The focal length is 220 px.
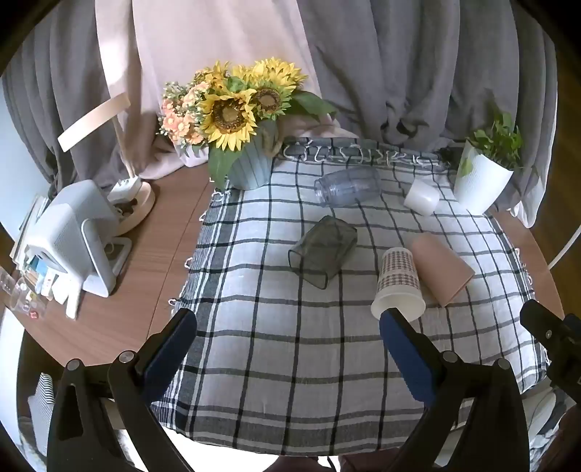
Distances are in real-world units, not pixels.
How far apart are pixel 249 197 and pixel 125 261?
0.991ft

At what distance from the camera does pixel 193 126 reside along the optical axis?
10.77 inches

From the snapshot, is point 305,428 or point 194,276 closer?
point 305,428

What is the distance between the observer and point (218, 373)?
248 millimetres

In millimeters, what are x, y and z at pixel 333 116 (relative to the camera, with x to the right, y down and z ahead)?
(104, -302, 447)

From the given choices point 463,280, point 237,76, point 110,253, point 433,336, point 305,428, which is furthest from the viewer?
point 110,253

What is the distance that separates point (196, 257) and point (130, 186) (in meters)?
0.306

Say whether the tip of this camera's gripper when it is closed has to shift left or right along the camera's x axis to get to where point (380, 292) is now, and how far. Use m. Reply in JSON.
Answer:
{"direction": "right", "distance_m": 0.116}

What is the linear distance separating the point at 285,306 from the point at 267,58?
0.491 meters

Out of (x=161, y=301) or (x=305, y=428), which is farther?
(x=161, y=301)

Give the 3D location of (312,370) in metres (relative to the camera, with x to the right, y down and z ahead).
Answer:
(0.031, 0.156, 0.249)

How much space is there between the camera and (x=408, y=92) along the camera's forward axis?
15.06 inches

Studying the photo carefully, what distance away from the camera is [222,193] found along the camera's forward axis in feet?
1.545

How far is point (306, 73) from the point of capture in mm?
383

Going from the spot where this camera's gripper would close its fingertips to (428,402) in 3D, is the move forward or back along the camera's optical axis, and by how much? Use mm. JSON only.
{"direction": "back", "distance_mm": 79}

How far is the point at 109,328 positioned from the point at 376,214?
551 mm

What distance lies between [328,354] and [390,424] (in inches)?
5.23

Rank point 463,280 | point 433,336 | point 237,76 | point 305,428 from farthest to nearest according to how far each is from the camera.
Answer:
point 237,76 > point 433,336 > point 463,280 > point 305,428

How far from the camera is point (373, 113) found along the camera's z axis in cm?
43.8

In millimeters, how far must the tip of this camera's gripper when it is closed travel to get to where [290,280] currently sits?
203

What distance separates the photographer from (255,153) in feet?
1.299

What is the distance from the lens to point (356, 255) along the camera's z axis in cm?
35.4

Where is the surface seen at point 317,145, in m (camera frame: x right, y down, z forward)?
(0.075, -0.257, 0.523)

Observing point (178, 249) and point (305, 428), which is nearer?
point (305, 428)

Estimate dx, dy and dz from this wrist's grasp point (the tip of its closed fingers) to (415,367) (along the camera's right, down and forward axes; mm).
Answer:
(49, 11, -65)

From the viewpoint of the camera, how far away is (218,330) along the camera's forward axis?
28.7 cm

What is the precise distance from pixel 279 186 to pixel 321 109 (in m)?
0.195
